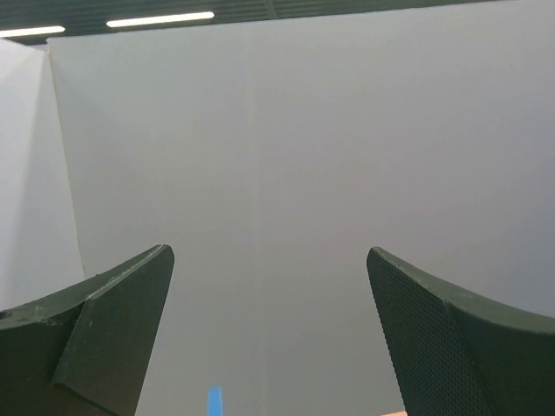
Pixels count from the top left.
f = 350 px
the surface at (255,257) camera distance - 70 cm
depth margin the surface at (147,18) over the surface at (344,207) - 129 cm
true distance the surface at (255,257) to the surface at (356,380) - 35 cm
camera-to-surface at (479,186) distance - 66 cm
